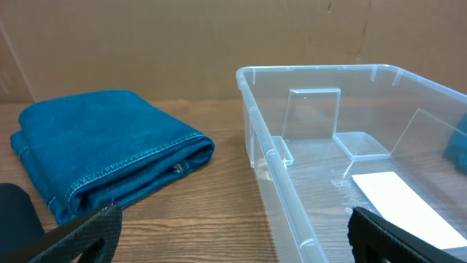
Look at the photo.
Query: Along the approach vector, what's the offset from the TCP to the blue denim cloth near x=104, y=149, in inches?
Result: Approximately 8 in
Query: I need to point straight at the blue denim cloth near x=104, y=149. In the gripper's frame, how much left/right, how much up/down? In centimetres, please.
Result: Left: 17 cm, down: 9 cm
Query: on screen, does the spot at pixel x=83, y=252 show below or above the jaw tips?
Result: Below
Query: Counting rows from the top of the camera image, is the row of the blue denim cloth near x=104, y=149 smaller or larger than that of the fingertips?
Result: Smaller
